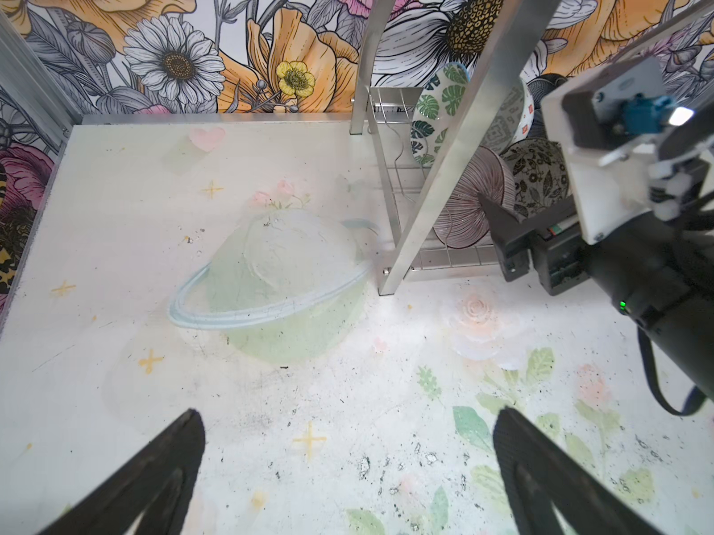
Prompt: I'd like to know which is nearer the camera: the surface at 387,424 or the surface at 190,223.
A. the surface at 387,424
B. the surface at 190,223
Response: A.

Prompt: Camera-wise, the surface at 654,174 or the surface at 120,33, which is closer?
A. the surface at 654,174
B. the surface at 120,33
Response: A.

Prompt: From where this photo was taken, how far away is the surface at 500,349?
A. 236 mm
B. 371 mm
Response: B.

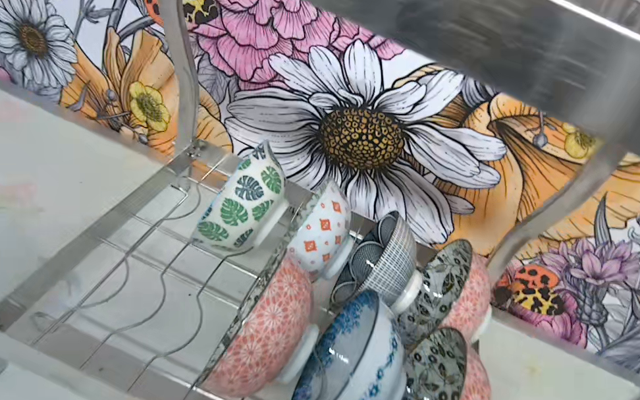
Prompt: I'd like to know which is nearer the camera: the surface at 479,46 or the surface at 391,216.
A. the surface at 391,216
B. the surface at 479,46
Response: B.

Prompt: Camera-wise, the surface at 14,360 or the surface at 370,61, which is closer?
A. the surface at 370,61
B. the surface at 14,360
Response: B.

Prompt: From where this photo was taken, how far away is the surface at 7,321?
A. 342 mm
B. 113 mm
C. 65 mm
D. 197 mm
Response: A.

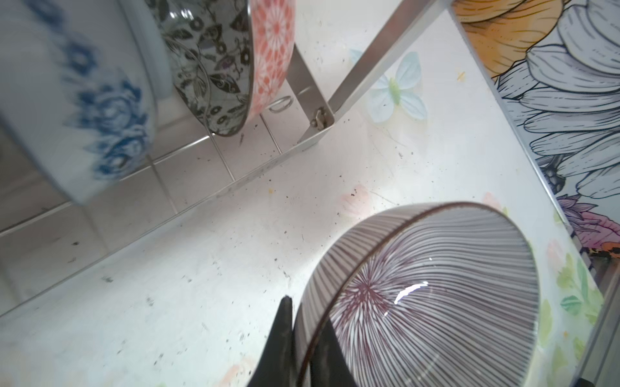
Prompt: I'd like to know which is nearer the camera: the surface at 347,151 or the surface at 63,303.
A. the surface at 347,151
B. the surface at 63,303
Response: B.

Prompt: Camera-wise, the surface at 191,89 or the surface at 529,231, which is closer?
A. the surface at 529,231
B. the surface at 191,89
Response: B.

Prompt: From where this photo was taken, how far away is the surface at 250,202?
A. 395 mm
B. 186 mm
C. 839 mm
Response: B.

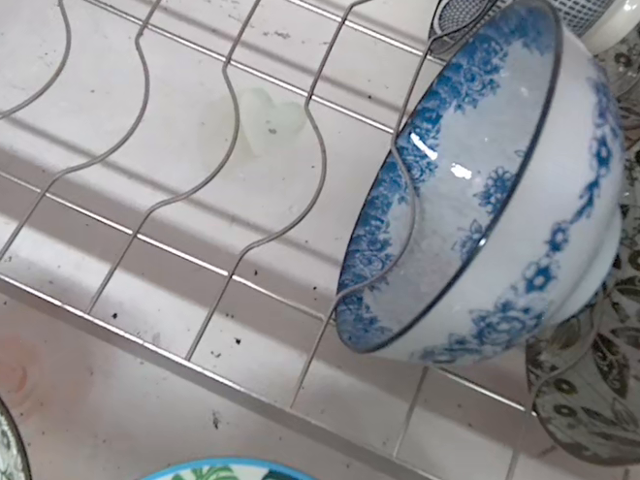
Prompt: I'd like to know which is nearer the camera: the surface at 51,42 or the surface at 400,213.
A. the surface at 400,213
B. the surface at 51,42
Response: A.

Prompt: Camera-wise, the surface at 403,241 or the surface at 68,58, which is closer?
A. the surface at 403,241
B. the surface at 68,58
Response: A.

Prompt: From where this photo was taken, how far away is the surface at 511,29?
A. 324 mm
B. 218 mm
Response: B.

